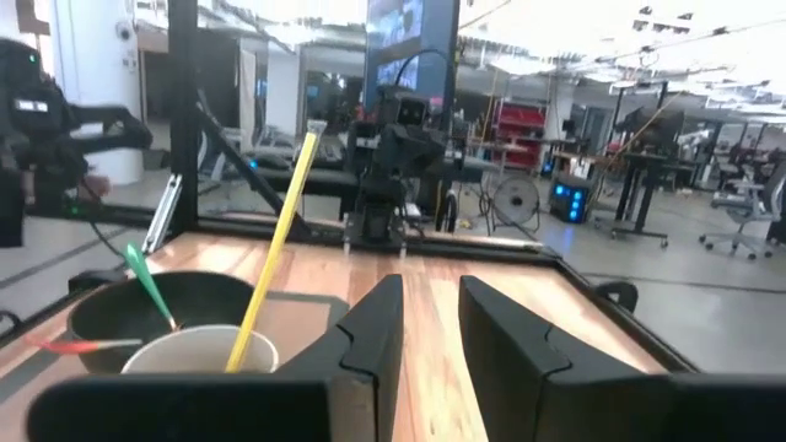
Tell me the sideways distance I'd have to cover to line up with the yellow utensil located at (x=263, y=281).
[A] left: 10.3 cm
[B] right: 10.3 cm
[A] left: 10.3 cm

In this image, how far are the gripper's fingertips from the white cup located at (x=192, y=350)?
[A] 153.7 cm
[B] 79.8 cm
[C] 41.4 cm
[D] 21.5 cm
[D] 21.5 cm

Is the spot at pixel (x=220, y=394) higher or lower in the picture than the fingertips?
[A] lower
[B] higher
[A] lower

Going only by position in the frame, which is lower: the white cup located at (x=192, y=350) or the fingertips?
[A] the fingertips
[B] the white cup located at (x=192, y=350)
[B] the white cup located at (x=192, y=350)

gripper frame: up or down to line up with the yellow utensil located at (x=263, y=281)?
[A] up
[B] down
[B] down

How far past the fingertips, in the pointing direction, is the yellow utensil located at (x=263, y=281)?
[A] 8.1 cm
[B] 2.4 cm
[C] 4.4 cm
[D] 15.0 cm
[D] 15.0 cm

